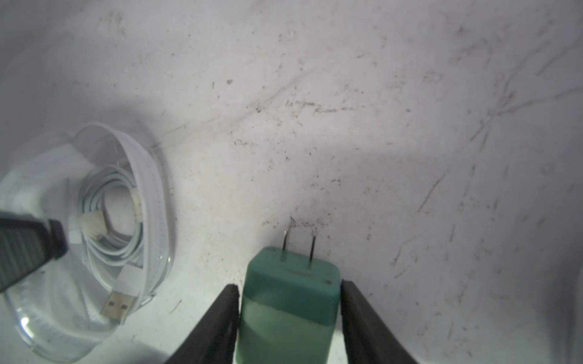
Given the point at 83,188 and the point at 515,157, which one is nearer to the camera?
the point at 515,157

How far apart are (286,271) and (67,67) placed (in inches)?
8.11

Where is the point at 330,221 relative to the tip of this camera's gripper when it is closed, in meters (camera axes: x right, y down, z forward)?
(0.022, -0.030, 0.011)

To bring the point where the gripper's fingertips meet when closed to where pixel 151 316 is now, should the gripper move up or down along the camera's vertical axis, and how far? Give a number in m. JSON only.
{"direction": "down", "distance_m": 0.033}

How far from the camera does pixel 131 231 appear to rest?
0.135 meters

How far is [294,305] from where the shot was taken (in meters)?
0.083

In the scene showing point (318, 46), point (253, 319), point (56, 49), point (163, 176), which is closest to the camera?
point (253, 319)

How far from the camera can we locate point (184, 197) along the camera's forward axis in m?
0.125

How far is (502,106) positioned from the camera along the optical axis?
9.0cm

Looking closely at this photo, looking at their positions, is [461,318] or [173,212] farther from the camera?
[173,212]

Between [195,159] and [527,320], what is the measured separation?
176 mm

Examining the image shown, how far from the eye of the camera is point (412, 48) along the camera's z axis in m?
0.098

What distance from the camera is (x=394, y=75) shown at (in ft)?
0.328

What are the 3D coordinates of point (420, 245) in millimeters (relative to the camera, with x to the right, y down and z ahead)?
(63, 30, 97)

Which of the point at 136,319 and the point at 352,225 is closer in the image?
the point at 352,225

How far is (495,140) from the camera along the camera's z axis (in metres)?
0.091

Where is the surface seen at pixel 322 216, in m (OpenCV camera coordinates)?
(0.018, 0.019, 0.107)

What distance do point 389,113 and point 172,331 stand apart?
6.80 inches

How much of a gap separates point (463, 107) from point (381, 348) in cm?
9.9

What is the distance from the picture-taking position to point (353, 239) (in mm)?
104

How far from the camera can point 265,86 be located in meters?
0.114

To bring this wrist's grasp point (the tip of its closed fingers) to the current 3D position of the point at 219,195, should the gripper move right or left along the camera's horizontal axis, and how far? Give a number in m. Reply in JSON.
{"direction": "left", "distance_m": 0.040}

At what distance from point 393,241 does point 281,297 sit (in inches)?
2.32

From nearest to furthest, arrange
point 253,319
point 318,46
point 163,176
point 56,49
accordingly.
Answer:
1. point 253,319
2. point 318,46
3. point 163,176
4. point 56,49

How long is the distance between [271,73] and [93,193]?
0.139 meters

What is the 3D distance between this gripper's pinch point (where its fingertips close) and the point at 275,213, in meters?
0.037

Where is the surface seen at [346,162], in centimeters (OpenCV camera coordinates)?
(3.0, -0.7, 10.5)
